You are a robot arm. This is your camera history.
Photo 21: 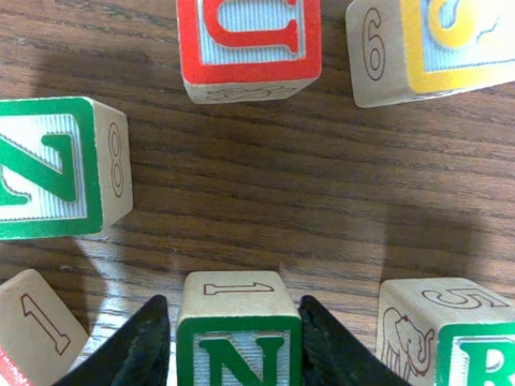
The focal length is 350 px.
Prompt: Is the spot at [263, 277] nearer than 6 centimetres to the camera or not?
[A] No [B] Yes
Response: A

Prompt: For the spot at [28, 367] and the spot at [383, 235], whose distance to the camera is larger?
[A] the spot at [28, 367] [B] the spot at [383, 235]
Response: B

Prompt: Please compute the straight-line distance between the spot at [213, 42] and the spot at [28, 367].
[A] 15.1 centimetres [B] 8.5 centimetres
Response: B

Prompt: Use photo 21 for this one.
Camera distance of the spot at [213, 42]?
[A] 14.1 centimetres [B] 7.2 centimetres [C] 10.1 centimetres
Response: B

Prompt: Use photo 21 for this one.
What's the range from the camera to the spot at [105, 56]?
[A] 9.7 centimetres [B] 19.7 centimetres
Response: A

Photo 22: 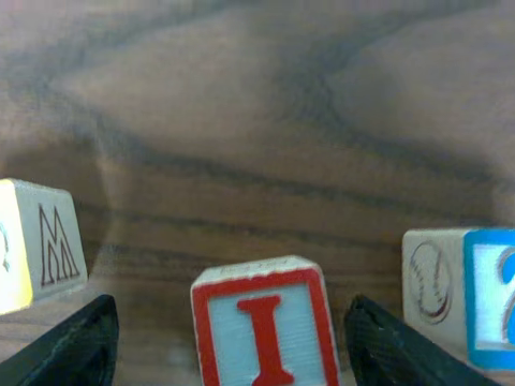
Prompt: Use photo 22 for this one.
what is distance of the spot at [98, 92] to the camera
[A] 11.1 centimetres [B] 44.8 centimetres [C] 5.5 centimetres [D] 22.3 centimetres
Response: A

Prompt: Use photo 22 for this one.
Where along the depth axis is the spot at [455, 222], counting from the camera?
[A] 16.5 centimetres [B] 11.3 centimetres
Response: B

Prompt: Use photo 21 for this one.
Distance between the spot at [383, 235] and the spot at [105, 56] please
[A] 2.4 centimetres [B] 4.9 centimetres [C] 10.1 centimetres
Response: C

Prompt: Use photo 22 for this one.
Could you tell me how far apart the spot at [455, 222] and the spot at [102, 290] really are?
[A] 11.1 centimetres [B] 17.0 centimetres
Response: A

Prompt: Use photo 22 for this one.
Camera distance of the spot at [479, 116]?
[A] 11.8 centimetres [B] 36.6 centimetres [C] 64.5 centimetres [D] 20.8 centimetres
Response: A

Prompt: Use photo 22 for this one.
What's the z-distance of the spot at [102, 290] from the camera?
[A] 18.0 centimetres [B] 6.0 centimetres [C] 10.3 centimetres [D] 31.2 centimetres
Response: C

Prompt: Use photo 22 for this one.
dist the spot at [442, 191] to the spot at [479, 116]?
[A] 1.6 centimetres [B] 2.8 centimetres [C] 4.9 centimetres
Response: B

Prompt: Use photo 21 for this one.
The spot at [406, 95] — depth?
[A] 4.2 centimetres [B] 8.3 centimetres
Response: B

